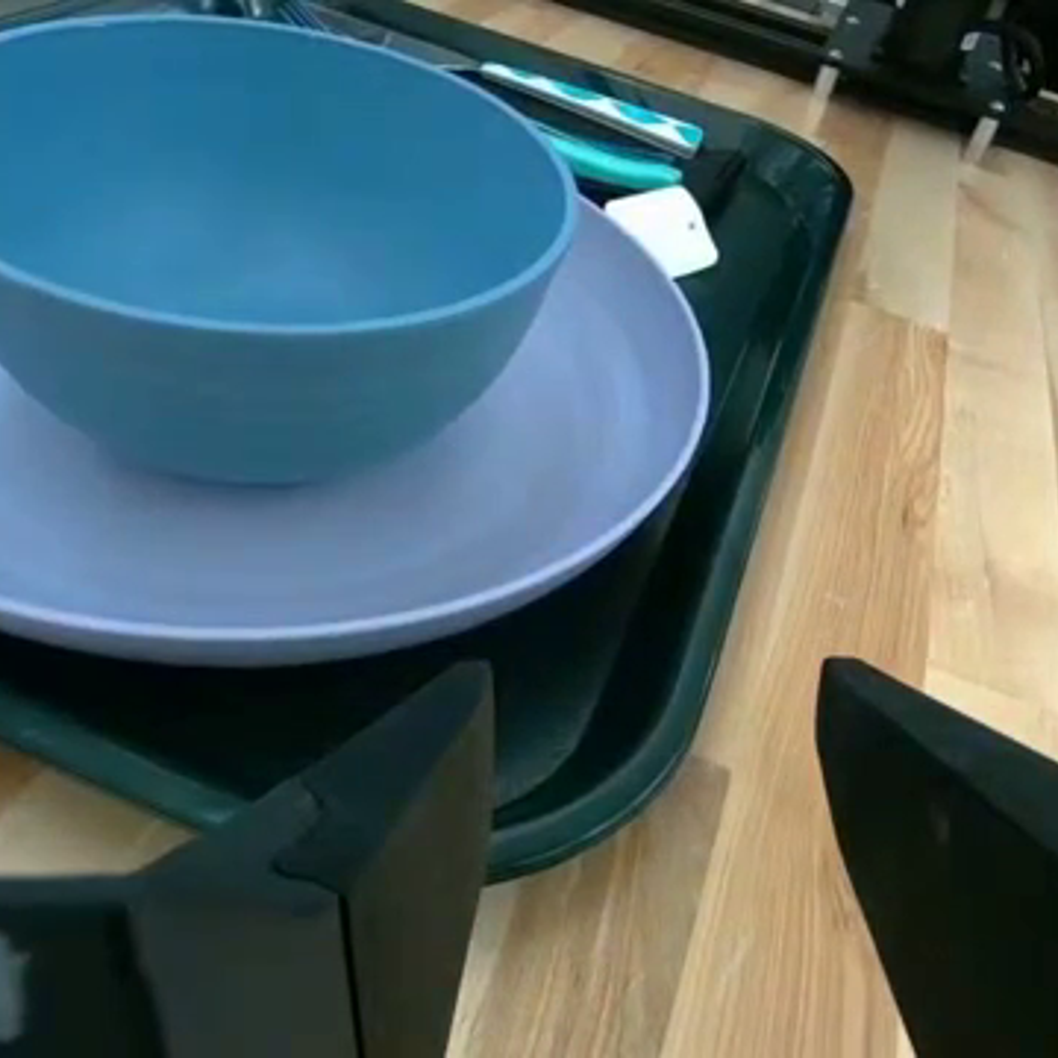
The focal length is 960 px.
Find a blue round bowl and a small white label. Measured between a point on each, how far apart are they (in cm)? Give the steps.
Blue round bowl: at (242, 218), depth ≈ 28.8 cm
Small white label: at (662, 218), depth ≈ 38.6 cm
Difference across the image ≈ 14.0 cm
Depth difference = 38.6 - 28.8 = 9.8 cm
Straight-line distance = sqrt(difference across the image^2 + depth difference^2) = sqrt(14.0^2 + 9.8^2) = 17.1 cm
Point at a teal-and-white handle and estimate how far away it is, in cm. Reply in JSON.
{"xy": [621, 116], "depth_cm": 46.1}
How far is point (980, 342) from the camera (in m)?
0.407
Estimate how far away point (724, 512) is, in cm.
26.2
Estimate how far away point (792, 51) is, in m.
0.628
